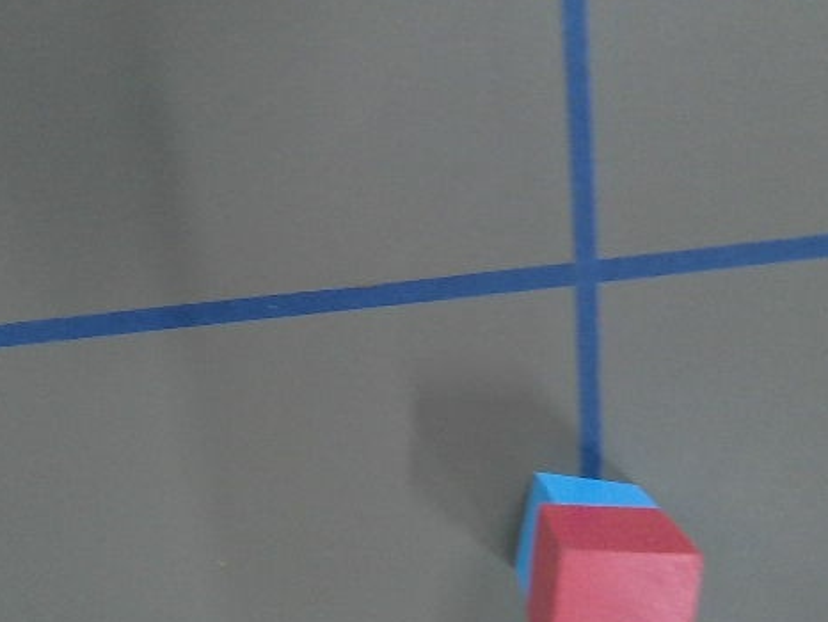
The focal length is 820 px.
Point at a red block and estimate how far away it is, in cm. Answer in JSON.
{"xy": [617, 569], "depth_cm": 28.9}
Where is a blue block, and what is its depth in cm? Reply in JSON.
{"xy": [551, 487], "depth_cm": 36.0}
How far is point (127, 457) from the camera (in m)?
0.37
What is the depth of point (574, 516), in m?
0.32
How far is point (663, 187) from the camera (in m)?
0.35
